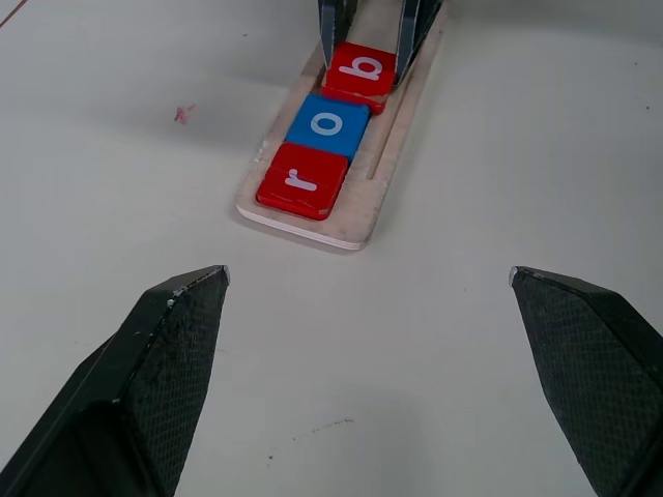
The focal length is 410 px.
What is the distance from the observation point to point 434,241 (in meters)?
0.165

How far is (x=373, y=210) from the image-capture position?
16.9cm

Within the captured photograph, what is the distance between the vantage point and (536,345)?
0.090 meters

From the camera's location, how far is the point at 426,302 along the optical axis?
15.3 centimetres

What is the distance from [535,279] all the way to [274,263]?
0.097 metres

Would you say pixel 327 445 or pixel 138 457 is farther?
pixel 327 445

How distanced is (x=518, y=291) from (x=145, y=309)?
0.271 feet

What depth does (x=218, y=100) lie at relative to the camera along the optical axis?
196 mm

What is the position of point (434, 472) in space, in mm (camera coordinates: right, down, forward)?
(33, 70, 127)

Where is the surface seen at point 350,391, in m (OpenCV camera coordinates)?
(0.007, 0.048, 0.138)

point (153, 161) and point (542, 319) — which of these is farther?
point (153, 161)

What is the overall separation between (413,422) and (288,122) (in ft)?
0.445

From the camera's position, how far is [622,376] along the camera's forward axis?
6.3cm

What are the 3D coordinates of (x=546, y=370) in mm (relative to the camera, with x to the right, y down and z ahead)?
(46, 25, 86)

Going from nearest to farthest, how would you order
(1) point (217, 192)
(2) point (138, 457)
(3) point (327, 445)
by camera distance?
(2) point (138, 457), (3) point (327, 445), (1) point (217, 192)

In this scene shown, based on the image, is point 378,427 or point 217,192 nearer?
point 378,427

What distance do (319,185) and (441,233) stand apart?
0.054 metres

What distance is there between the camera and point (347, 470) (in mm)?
127

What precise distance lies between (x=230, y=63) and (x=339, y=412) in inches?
6.85

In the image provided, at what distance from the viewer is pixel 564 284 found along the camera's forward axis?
0.082m

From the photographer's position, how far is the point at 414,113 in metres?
0.194

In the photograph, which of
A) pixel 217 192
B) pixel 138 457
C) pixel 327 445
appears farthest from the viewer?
pixel 217 192

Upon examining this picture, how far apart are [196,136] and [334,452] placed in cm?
14.5
